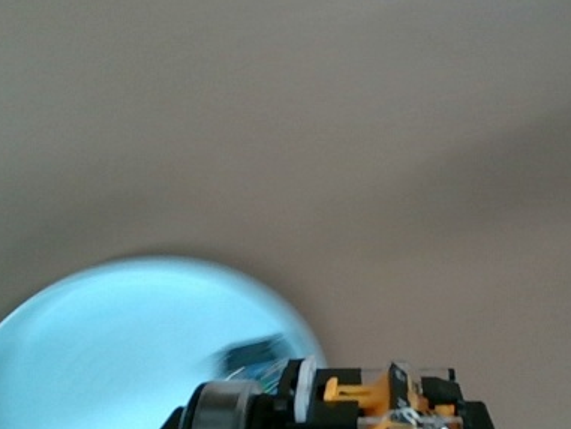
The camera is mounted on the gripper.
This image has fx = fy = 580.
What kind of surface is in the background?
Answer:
It is a plain, smooth-looking greyish-brown surface with soft shadows across it.
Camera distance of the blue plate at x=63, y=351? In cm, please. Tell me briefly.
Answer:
About 32.7 cm.
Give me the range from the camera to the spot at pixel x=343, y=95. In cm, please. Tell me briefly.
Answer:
Maybe 30.8 cm.
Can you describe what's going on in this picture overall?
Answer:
A round, light blue dish or plate sits at the lower left on a plain greyish-brown surface, with a blurry dark object on it. Part of a robot gripper, with black, orange and metallic parts, reaches in along the bottom edge. The rest of the view is mostly empty, with some soft shadows.
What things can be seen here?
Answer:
A round light blue dish, a blurry dark object on it, and part of a black and orange gripper.
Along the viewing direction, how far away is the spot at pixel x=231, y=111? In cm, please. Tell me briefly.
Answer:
Looks like 30.5 cm.
